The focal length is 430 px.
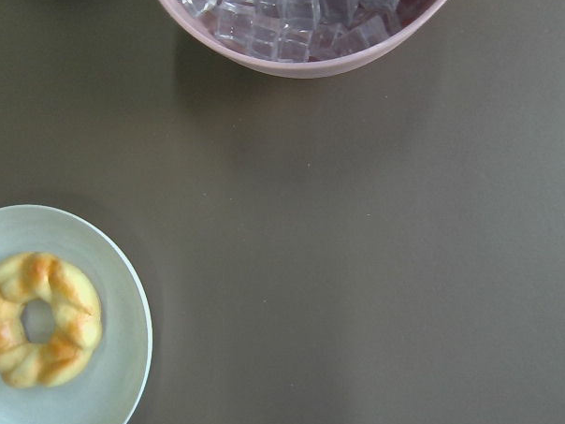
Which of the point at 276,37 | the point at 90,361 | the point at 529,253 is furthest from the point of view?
the point at 90,361

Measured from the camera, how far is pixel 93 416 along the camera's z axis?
0.330 m

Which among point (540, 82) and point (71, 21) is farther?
point (71, 21)

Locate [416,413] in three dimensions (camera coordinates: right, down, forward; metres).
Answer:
(0.097, 0.145, 0.312)

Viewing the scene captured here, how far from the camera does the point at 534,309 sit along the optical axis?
303 mm

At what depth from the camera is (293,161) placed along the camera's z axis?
12.97 inches

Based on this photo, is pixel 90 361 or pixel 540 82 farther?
pixel 90 361

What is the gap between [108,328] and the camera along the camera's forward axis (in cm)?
34.2

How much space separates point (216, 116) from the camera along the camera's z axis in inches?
13.33

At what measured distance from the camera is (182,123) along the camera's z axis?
34.2 cm

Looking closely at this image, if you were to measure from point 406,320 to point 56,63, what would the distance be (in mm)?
346

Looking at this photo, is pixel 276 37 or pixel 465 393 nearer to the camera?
pixel 276 37

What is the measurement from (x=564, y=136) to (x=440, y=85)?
9.3 cm

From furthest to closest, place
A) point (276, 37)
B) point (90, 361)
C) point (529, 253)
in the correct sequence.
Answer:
point (90, 361)
point (529, 253)
point (276, 37)

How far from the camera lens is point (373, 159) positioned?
1.054 ft

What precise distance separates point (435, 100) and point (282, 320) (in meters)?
0.199

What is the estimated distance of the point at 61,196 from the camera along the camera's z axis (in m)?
0.356

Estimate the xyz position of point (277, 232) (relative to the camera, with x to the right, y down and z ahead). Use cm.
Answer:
(-0.4, 1.6, 33.0)

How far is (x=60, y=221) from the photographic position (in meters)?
0.337

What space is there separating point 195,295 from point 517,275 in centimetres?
23.8

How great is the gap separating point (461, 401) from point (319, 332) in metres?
0.111

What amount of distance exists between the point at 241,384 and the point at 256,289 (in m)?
0.073

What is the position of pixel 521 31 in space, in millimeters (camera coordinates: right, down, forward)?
(172, -130, 309)
